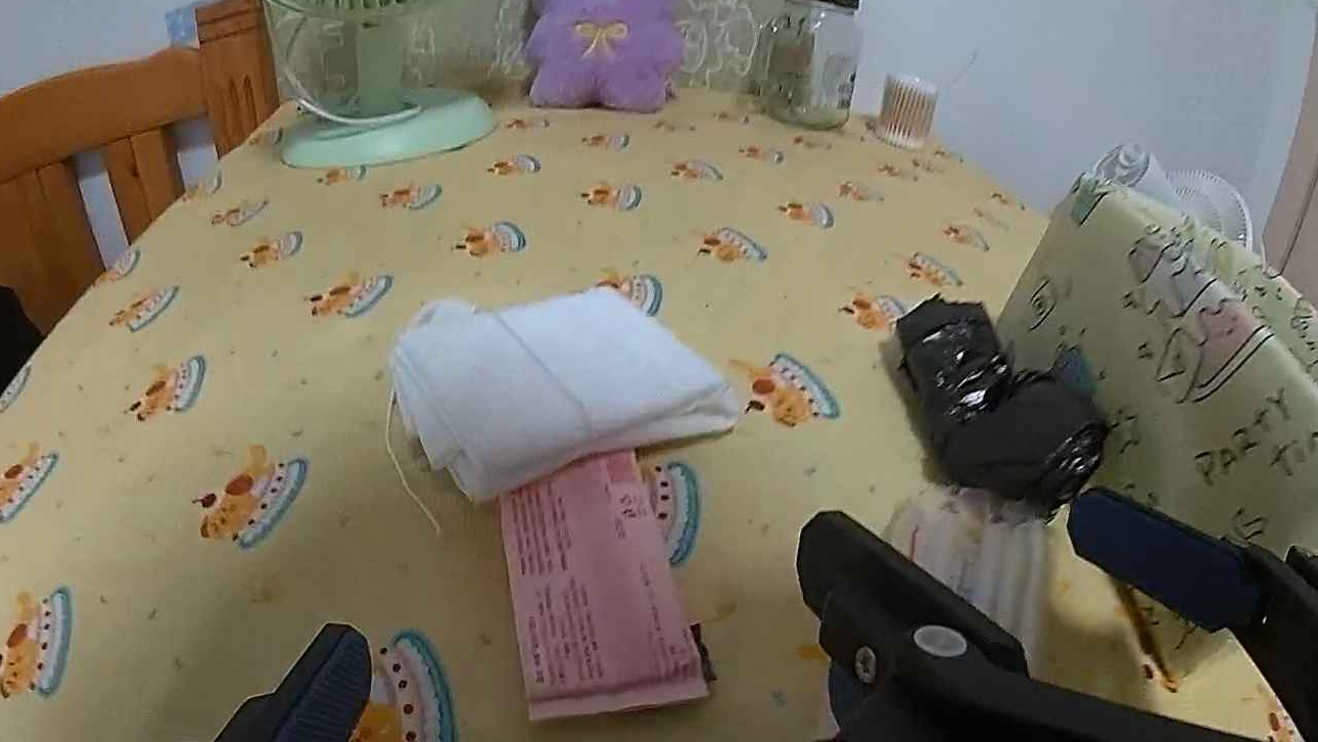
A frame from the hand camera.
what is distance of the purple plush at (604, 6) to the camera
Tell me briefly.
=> 43.1 cm, roughly.
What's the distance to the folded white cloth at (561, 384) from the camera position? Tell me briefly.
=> Looks like 16.8 cm.
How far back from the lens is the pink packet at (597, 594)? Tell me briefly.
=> Close to 14.4 cm.
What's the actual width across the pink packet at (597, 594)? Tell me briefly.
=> I'd estimate 3.9 cm.
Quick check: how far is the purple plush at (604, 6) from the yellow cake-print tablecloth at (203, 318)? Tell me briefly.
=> The distance is about 41.4 cm.
